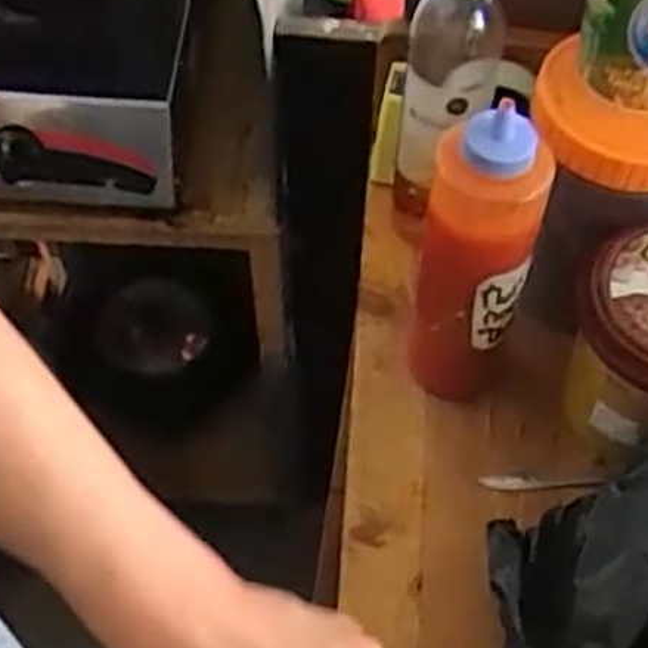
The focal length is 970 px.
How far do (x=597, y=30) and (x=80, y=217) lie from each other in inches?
21.99

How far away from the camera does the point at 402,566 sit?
62.9cm

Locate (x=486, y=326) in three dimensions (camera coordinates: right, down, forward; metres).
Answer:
(0.106, 0.002, 0.635)

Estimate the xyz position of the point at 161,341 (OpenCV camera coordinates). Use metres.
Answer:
(-0.252, 0.032, 1.558)

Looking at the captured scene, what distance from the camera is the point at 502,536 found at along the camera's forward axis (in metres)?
0.587

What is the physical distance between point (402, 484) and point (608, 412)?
14.9 centimetres

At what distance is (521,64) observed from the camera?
77.0 cm

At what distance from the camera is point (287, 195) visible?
3.375 feet

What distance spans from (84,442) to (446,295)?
0.282m

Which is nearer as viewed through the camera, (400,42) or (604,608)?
(604,608)

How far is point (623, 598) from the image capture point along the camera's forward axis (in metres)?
0.516

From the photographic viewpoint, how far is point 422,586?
0.617 m

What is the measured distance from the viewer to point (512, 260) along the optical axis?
587 millimetres

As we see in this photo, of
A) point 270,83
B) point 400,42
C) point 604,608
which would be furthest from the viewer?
point 270,83

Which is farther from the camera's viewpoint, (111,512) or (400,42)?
(400,42)

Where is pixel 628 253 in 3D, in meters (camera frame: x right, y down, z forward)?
(0.193, -0.044, 0.618)

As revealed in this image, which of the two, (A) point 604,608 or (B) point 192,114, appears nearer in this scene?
(A) point 604,608

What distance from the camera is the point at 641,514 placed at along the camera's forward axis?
0.526m

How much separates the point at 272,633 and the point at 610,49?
1.326 ft

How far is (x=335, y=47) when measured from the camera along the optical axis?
0.848 m

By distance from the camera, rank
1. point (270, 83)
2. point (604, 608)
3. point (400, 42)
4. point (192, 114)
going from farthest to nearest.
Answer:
point (192, 114)
point (270, 83)
point (400, 42)
point (604, 608)

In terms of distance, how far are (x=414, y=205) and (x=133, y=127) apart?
0.959ft

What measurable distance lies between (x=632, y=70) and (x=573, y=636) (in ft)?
1.097
